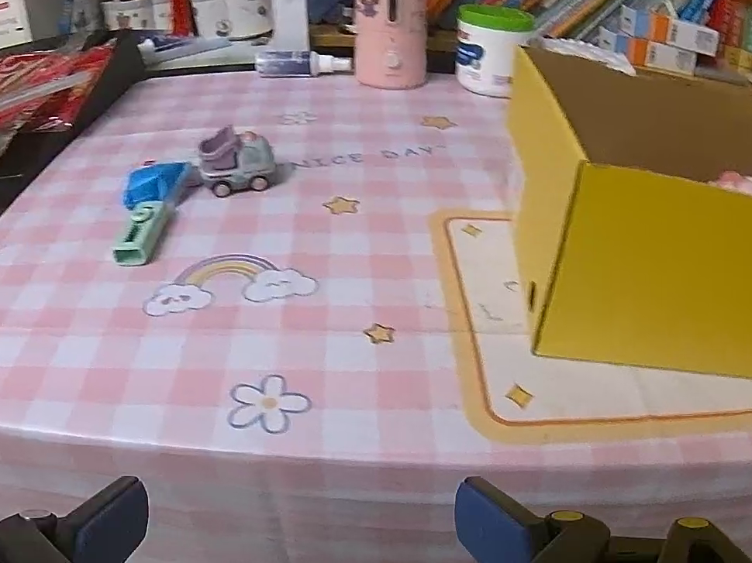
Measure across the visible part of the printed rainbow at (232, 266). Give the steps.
Physical size ≈ 6.0 cm
Edge pixels: (177, 276), (269, 261)
Size in the image = √((269 - 177)² + (276 - 261)²) = 93 px
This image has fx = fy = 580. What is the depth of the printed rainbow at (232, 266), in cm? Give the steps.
Distance = focal length × physical size / size in the image = 580 × 6.0 / 93 = 37.4 cm
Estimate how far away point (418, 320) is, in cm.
32.6
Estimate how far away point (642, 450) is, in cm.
25.0
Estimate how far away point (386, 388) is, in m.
0.29
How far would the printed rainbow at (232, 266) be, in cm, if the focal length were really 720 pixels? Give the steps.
Distance = focal length × physical size / size in the image = 720 × 6.0 / 93 = 46.5 cm
